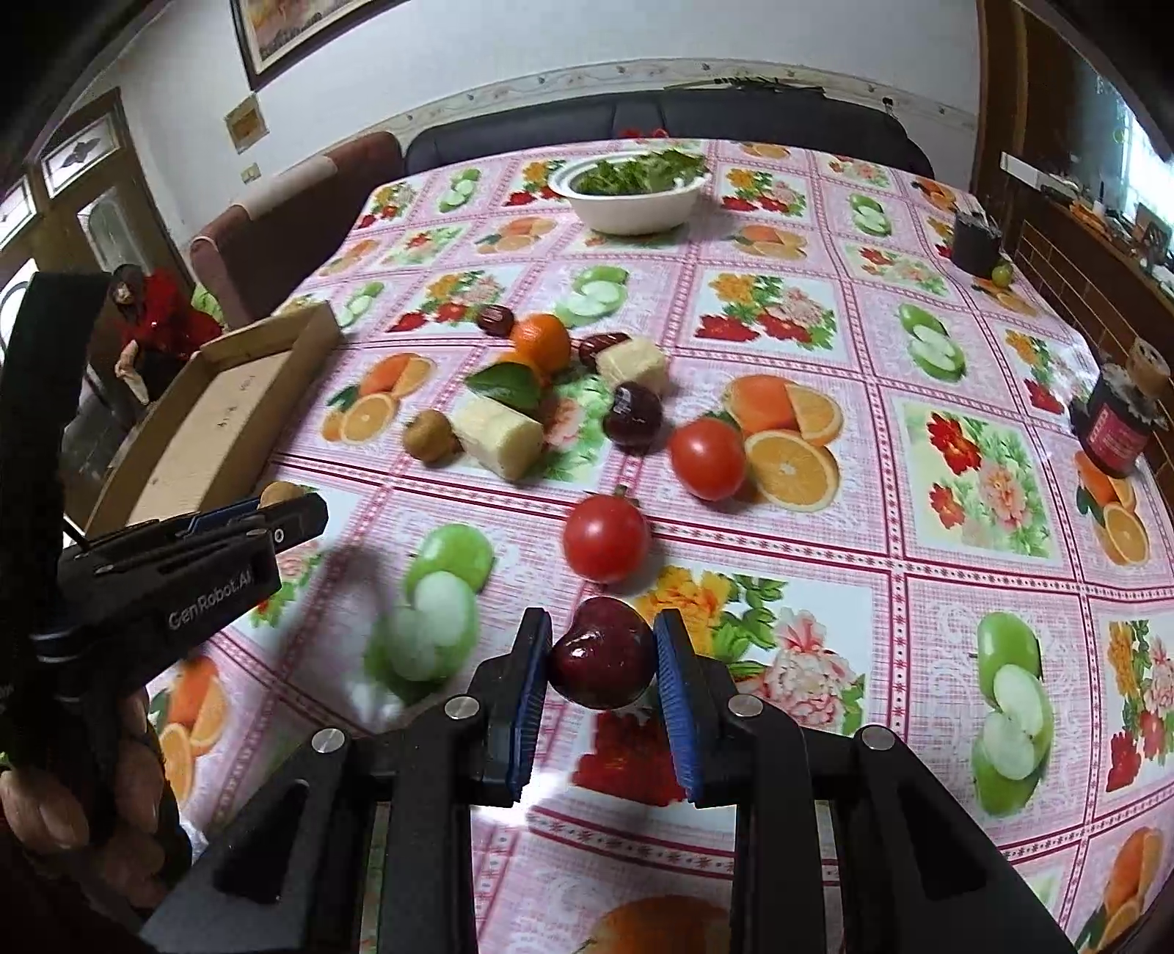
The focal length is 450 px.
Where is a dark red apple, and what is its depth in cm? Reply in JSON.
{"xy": [601, 664], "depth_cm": 10.7}
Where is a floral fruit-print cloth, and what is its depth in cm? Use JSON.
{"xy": [919, 548], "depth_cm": 16.3}
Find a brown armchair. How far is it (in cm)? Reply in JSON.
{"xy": [263, 246], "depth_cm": 95.1}
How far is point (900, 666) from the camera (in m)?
0.136
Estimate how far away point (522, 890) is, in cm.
10.5
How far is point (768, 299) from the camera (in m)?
0.282
